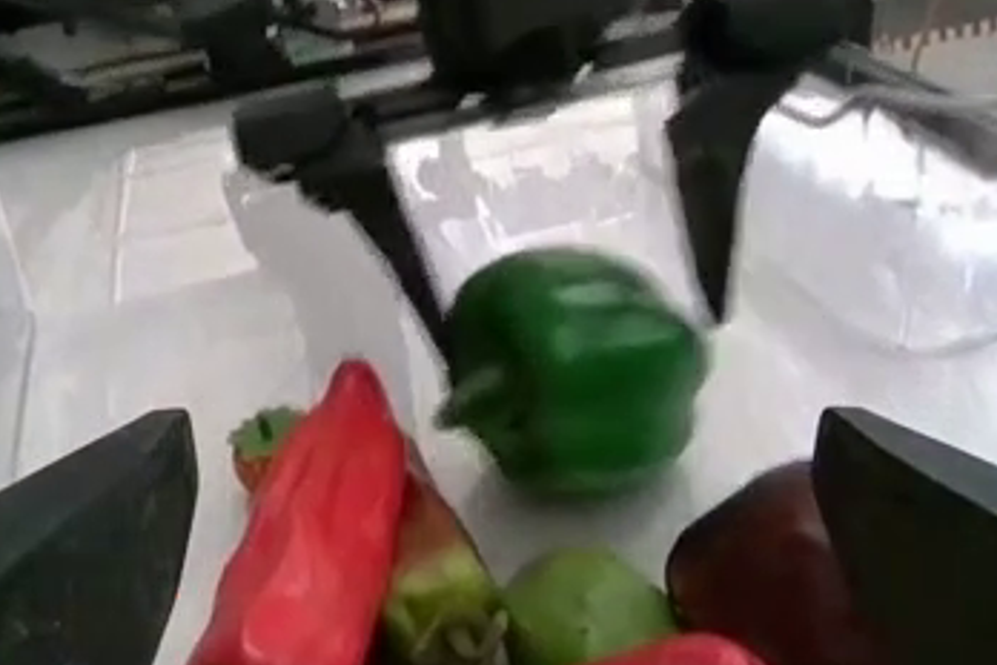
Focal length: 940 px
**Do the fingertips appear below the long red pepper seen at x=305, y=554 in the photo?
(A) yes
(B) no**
B

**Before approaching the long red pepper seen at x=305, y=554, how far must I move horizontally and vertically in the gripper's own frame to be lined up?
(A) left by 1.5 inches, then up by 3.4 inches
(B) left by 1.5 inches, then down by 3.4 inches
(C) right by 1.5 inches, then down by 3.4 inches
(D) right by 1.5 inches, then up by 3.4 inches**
B

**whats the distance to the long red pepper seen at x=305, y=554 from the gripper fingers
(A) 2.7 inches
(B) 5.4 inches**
B

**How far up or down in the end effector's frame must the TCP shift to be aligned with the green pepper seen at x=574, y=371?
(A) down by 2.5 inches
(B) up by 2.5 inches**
A

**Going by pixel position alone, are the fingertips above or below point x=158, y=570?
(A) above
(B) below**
A

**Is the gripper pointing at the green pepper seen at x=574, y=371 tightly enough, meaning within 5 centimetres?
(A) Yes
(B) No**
B

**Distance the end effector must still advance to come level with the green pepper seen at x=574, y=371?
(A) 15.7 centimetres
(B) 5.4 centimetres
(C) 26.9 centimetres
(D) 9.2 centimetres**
A

